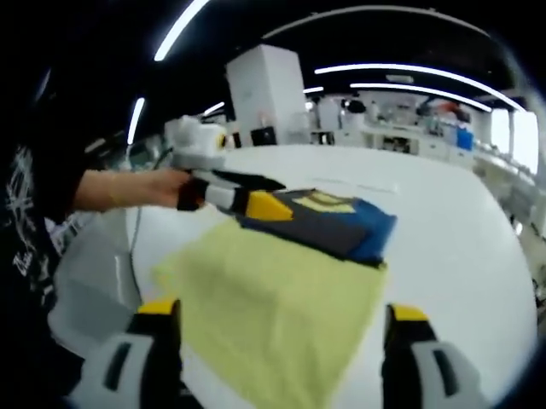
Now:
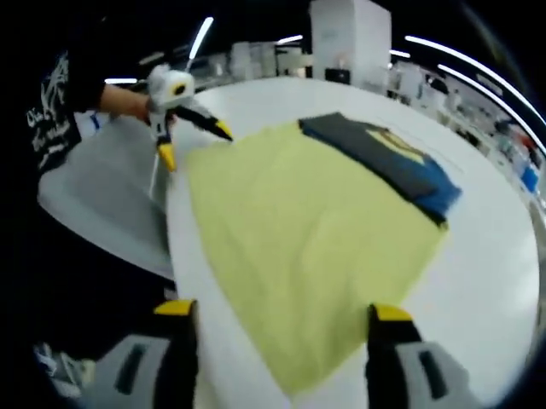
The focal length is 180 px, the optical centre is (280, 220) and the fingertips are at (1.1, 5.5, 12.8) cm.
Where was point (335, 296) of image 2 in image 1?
[303, 363]
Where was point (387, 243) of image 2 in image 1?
[331, 307]
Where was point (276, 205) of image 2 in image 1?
[236, 309]
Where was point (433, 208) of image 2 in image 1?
[369, 253]
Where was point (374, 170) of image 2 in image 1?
[307, 243]
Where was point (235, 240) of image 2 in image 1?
[216, 344]
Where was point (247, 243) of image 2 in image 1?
[227, 344]
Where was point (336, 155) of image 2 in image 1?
[272, 240]
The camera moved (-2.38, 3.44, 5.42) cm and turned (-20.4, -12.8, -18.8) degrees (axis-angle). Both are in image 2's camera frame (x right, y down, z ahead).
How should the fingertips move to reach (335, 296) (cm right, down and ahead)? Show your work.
Same point in image 1: (303, 363)
Lens distortion: too large to triangulate
Estimated depth ~ 12.6 cm
Right of the camera ~ 4.3 cm
Down from the camera ~ 5.9 cm
From the fingertips = (right, down, depth) - fingertips = (4.3, 5.9, 12.6) - (1.1, 5.5, 12.8) = (3.2, 0.4, -0.2) cm
Between the fingers? maybe
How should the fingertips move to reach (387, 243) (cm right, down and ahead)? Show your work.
Same point in image 1: (331, 307)
Lens distortion: too large to triangulate
Estimated depth ~ 15.3 cm
Right of the camera ~ 10.6 cm
Down from the camera ~ 2.2 cm
From the fingertips = (right, down, depth) - fingertips = (10.6, 2.2, 15.3) - (1.1, 5.5, 12.8) = (9.5, -3.3, 2.5) cm
Between the fingers? no
